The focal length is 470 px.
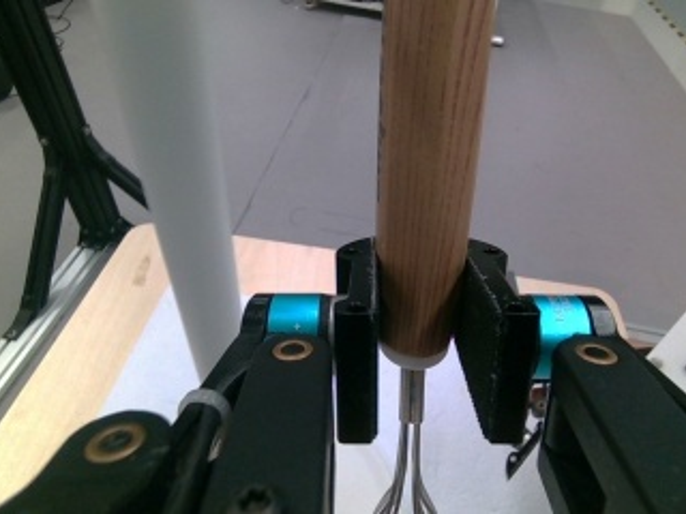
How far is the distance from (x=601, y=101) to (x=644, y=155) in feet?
1.52

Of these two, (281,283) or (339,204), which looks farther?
(339,204)

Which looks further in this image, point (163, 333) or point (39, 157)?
point (39, 157)

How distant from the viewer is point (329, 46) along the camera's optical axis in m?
2.39

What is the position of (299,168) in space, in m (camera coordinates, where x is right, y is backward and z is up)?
(-0.152, -1.656, 0.314)

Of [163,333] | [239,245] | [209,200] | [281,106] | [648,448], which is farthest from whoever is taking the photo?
[281,106]

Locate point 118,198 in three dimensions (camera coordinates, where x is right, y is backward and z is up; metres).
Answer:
(-0.694, -1.491, 0.184)

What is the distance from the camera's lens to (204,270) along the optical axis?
0.13 meters

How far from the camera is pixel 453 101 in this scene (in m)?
0.08

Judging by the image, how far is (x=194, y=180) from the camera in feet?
0.38

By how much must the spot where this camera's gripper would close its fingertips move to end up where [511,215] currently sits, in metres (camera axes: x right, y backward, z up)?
(0.557, -1.438, 0.150)

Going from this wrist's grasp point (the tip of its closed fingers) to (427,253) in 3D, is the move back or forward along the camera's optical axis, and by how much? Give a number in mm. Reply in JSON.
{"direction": "back", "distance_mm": 22}

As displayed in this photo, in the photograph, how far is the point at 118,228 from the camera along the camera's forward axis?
1340 mm

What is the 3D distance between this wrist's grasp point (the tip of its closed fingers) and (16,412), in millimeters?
432

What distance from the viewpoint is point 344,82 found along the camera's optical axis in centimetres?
213.0

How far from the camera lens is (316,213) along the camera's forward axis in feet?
4.94

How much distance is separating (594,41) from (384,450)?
3266 millimetres

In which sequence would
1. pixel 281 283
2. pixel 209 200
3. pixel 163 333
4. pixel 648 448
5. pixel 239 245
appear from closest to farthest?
pixel 648 448 → pixel 209 200 → pixel 163 333 → pixel 281 283 → pixel 239 245

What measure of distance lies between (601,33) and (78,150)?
3.18 metres

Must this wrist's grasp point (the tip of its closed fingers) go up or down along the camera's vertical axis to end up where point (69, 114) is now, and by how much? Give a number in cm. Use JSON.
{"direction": "up", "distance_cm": 32.8}

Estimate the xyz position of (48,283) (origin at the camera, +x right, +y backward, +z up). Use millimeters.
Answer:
(-706, -1160, -65)

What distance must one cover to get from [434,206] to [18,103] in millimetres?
2132

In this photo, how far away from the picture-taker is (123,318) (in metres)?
0.48

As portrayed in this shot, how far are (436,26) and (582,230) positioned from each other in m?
1.66

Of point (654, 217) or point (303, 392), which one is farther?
point (654, 217)

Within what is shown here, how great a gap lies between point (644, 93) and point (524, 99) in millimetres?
772

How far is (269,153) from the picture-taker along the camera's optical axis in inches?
67.18
